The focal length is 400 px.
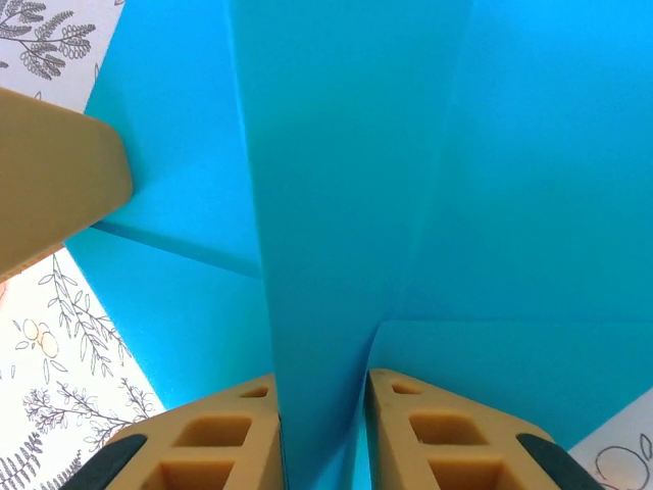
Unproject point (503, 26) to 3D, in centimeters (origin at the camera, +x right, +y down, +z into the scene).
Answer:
(3.5, -4.3, 7.9)

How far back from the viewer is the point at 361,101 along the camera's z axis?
79mm

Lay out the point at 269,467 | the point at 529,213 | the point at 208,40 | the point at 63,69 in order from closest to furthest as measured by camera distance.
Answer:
the point at 269,467, the point at 529,213, the point at 208,40, the point at 63,69

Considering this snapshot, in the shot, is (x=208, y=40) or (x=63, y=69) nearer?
(x=208, y=40)

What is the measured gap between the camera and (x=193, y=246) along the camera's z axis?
0.11 meters

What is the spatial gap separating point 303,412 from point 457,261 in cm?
4.6

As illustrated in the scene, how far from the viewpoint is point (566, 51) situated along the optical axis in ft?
0.25

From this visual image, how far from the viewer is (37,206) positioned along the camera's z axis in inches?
2.56

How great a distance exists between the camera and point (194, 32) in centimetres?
10.6

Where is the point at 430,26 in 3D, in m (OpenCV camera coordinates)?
(0.020, -0.043, 0.078)

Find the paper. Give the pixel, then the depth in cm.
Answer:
(316, 255), 8.2 cm

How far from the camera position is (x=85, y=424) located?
0.467 feet

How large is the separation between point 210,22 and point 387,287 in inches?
3.21

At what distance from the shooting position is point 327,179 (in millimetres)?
81

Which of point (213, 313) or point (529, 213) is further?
point (213, 313)

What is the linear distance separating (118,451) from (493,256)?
0.08 metres

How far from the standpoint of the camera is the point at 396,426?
6.7 cm
